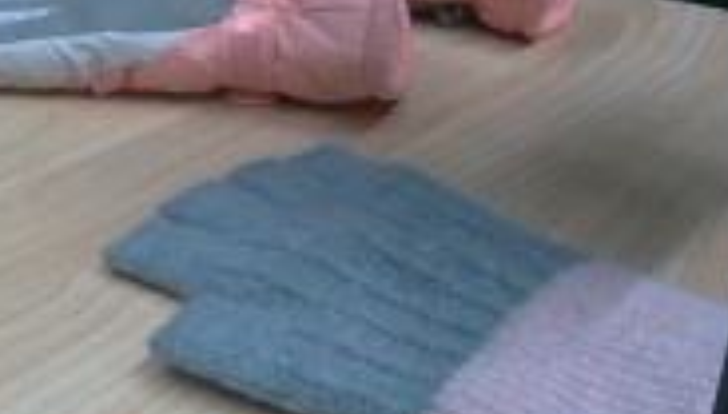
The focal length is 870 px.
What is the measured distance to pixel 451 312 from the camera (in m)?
0.204

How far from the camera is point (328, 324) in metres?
0.200

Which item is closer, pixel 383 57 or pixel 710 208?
pixel 710 208

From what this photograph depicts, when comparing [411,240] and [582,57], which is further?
[582,57]

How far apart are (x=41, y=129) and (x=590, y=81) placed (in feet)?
0.737

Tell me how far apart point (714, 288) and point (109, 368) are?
0.161 m

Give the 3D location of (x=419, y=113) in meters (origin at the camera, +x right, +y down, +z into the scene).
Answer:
(0.019, -0.035, 0.340)

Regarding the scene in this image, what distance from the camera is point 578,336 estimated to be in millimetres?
199

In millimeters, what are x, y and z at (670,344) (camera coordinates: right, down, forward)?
(65, 30, 200)

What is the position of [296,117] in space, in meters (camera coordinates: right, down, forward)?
(-0.027, -0.034, 0.329)

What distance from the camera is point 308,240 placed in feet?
0.755

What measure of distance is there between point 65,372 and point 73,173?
10.2cm

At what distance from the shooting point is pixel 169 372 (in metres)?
0.197

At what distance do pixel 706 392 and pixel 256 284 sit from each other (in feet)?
0.331

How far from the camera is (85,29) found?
1.064ft

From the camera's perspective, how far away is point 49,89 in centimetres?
33.8

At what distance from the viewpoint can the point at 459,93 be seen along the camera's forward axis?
0.361 metres

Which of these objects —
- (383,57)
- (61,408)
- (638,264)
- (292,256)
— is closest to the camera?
(61,408)

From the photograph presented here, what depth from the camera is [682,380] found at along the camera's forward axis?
0.619 feet

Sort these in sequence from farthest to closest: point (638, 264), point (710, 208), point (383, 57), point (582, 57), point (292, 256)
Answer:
1. point (582, 57)
2. point (383, 57)
3. point (710, 208)
4. point (638, 264)
5. point (292, 256)

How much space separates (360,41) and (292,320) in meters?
0.136

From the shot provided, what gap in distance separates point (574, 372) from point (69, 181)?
17.0cm
